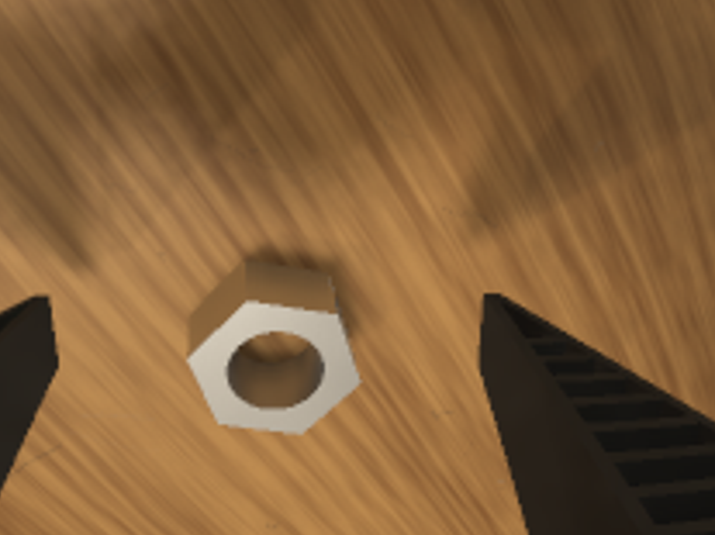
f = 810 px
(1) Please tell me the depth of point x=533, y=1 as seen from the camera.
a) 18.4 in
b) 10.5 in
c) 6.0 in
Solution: c)
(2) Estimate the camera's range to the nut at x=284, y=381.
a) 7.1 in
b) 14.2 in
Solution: a)
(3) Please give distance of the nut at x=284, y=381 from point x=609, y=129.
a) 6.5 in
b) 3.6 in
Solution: b)
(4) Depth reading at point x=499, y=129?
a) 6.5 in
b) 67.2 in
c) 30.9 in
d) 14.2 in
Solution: a)
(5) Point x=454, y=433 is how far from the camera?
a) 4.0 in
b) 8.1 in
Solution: b)
